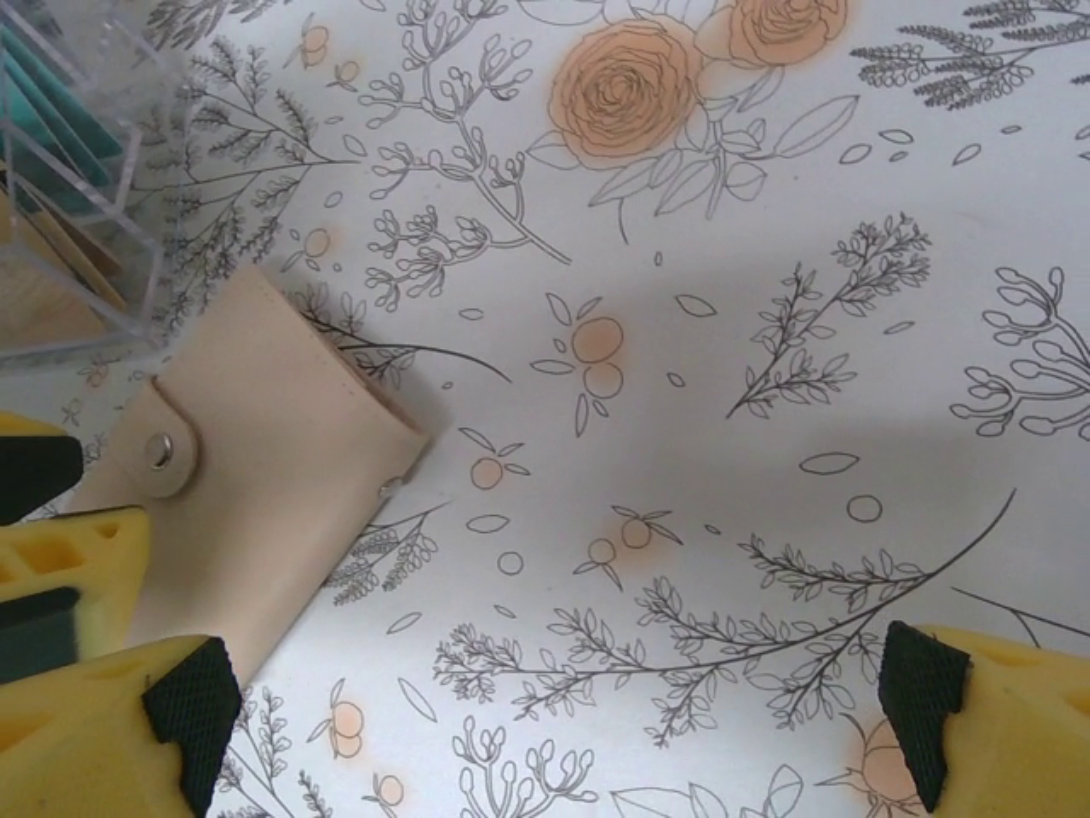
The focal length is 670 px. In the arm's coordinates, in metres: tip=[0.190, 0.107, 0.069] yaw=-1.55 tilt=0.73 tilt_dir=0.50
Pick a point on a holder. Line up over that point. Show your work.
Holder: at (273, 460)
Spot straight below the gripper: (655, 616)
Offset right in the picture ≈ -0.094 m
Offset up in the picture ≈ 0.038 m
Picture right, in the arm's axes = (cos(yaw), sin(yaw)) = (cos(-1.55), sin(-1.55)) = (0.021, -1.000)
Picture up, in the arm's axes = (-sin(yaw), cos(yaw)) = (1.000, 0.021)
Move = offset right × picture right + offset up × picture up = -0.094 × (0.021, -1.000) + 0.038 × (1.000, 0.021) = (0.036, 0.095) m
New position = tip + move = (0.190, 0.107) + (0.036, 0.095) = (0.226, 0.202) m
Distance to move = √(0.036² + 0.095²) = 0.102 m
Lined up before moving (within 0.02 m)? 0.102 ≥ 0.02, so no
